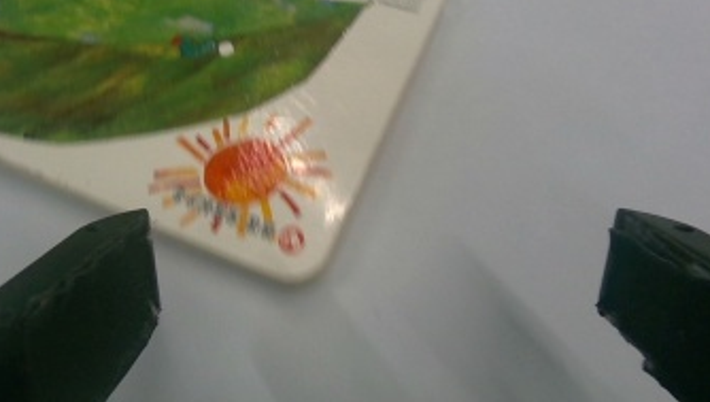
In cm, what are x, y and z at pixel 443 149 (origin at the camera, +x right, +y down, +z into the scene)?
(2.7, -1.6, 14.5)

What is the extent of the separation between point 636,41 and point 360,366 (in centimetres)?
14.8

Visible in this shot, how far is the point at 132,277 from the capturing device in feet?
0.24

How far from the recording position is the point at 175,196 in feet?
0.43

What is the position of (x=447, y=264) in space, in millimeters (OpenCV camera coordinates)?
(25, 17, 128)

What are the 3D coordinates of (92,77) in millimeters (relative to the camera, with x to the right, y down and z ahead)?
(-86, -40, 147)

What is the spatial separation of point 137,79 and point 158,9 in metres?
0.03

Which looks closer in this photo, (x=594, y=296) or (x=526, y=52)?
(x=594, y=296)

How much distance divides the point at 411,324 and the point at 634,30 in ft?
0.45

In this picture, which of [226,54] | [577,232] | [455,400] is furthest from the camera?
[226,54]

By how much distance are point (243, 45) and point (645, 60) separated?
0.14m

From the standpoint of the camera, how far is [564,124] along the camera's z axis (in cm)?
14.9

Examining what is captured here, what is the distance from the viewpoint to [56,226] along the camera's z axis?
0.13 meters

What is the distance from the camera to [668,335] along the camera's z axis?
71mm

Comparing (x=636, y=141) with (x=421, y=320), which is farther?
(x=636, y=141)

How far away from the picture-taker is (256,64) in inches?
5.92

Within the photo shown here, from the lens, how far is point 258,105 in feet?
0.47

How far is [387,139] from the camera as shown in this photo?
14.7cm

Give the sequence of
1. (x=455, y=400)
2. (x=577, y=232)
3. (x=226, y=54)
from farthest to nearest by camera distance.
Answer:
(x=226, y=54) → (x=577, y=232) → (x=455, y=400)

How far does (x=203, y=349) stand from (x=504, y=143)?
10.7 cm

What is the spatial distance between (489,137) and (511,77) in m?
0.03

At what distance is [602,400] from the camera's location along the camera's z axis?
11.1cm

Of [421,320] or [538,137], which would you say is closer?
[421,320]
